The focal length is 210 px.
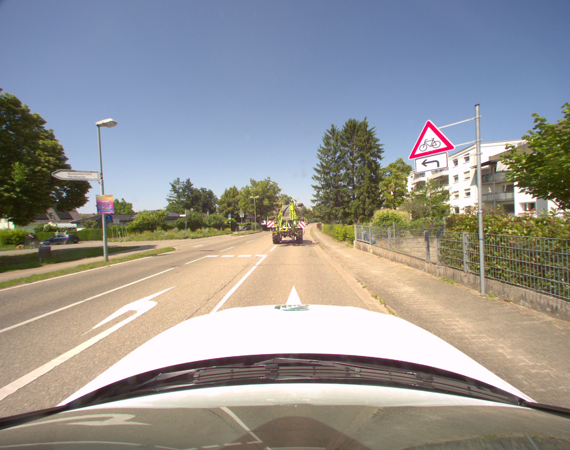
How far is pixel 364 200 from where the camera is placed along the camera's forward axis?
34908 millimetres

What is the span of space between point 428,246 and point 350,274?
2227mm

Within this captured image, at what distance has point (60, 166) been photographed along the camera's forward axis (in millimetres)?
12510

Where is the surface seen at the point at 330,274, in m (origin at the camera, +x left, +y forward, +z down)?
(-1.23, 6.40, 1.50)

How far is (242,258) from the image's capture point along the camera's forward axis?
9.94m

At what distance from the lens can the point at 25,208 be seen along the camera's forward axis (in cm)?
1186

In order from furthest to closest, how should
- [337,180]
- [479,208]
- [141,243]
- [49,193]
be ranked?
[337,180] → [141,243] → [49,193] → [479,208]

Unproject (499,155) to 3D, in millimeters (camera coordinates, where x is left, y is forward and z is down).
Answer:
(-4111, 4163, -1319)

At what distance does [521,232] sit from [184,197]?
282 ft

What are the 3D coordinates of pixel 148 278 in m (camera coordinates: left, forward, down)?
(4.08, 6.19, 1.59)

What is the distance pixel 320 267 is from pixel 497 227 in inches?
185

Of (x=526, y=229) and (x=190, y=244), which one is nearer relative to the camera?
(x=526, y=229)

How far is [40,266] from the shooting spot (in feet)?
35.0

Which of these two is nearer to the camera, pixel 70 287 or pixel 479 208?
pixel 479 208

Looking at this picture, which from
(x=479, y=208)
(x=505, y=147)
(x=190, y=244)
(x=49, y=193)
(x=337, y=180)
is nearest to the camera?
(x=505, y=147)

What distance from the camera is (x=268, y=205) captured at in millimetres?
42137

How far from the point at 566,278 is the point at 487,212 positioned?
1766 mm

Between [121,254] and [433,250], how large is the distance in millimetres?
16548

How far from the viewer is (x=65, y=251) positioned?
1551 cm

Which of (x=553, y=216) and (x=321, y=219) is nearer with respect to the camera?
(x=553, y=216)

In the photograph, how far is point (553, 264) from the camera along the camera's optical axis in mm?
3061

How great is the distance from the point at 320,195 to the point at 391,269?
31357 millimetres

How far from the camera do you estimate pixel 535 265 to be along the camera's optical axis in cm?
330
